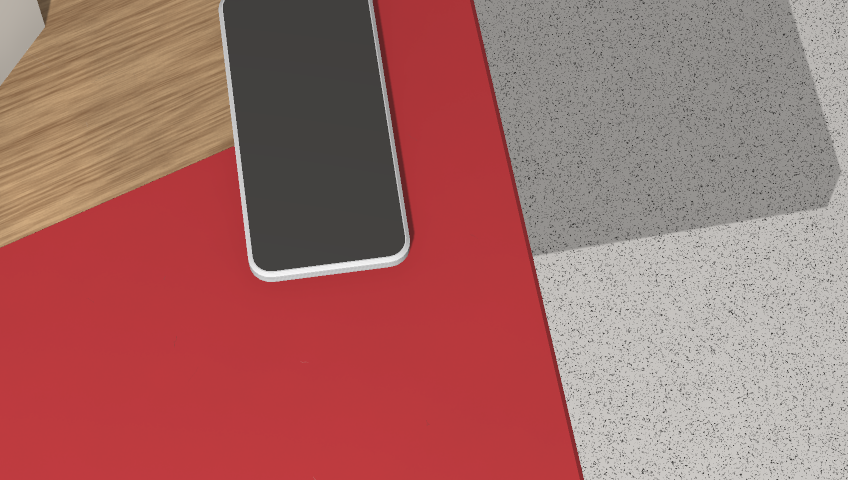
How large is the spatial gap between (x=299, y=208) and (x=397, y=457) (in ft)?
0.380

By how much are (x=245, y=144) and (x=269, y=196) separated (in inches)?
1.07

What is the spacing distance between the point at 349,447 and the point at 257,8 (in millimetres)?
207

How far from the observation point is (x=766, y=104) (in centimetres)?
185.0

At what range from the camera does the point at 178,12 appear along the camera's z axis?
35.38 inches

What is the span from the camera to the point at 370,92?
2.864 ft

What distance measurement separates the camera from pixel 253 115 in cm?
86.8

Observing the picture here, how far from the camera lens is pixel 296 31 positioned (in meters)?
0.886

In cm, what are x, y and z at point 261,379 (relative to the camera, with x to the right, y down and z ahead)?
(-6.7, 5.7, 82.5)

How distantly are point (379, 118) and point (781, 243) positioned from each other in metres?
0.984

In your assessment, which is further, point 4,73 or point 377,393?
point 4,73

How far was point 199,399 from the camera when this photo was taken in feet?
2.695

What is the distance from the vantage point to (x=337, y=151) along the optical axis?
0.861 m

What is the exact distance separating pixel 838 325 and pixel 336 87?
3.216 feet

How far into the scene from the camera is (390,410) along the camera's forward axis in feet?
2.691

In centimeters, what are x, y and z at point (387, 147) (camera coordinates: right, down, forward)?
(-1.6, -4.0, 86.2)

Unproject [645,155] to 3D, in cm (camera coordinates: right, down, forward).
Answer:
(20.2, -7.7, 182.6)

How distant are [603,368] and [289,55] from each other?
2.968 feet

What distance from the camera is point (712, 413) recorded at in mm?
1721
